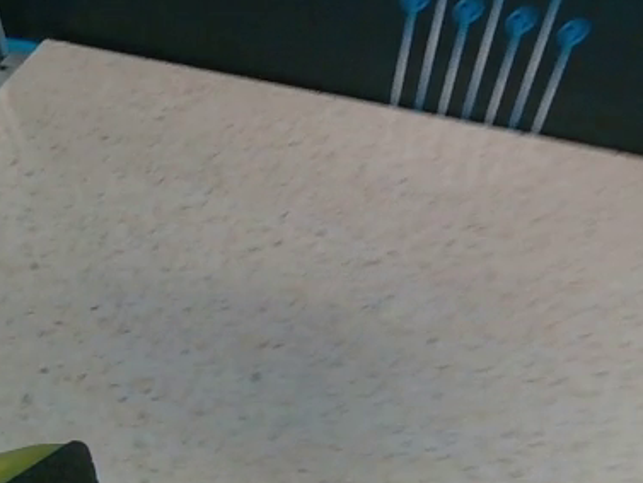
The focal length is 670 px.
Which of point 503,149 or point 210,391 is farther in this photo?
point 503,149

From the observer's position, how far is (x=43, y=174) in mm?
423

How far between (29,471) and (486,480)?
26.4 cm

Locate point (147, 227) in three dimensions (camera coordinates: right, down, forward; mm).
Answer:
(-100, -8, 400)

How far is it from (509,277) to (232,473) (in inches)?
7.69

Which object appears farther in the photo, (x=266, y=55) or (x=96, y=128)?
(x=266, y=55)

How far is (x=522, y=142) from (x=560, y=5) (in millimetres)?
103

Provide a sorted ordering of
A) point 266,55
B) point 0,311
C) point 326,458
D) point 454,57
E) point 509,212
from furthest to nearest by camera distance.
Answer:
point 266,55 → point 454,57 → point 509,212 → point 0,311 → point 326,458

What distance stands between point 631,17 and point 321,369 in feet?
0.998

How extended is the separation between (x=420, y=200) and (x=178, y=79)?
7.97 inches

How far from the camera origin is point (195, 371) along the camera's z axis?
1.109 feet

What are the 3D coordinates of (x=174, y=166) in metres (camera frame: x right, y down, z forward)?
(-0.092, -0.048, 0.437)

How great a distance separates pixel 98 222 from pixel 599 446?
30.1cm

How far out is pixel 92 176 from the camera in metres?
0.425

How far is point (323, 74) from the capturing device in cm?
49.5

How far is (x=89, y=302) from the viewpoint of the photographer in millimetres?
361

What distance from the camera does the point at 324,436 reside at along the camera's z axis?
31.8cm

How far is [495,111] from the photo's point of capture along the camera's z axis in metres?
0.485

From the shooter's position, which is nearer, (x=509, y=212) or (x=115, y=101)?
(x=509, y=212)

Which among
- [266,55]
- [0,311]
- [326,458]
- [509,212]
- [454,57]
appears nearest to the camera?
[326,458]

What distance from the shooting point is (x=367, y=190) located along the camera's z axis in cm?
43.5

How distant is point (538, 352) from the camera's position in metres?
0.357

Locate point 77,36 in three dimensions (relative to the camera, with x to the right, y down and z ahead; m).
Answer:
(-0.180, -0.153, 0.518)
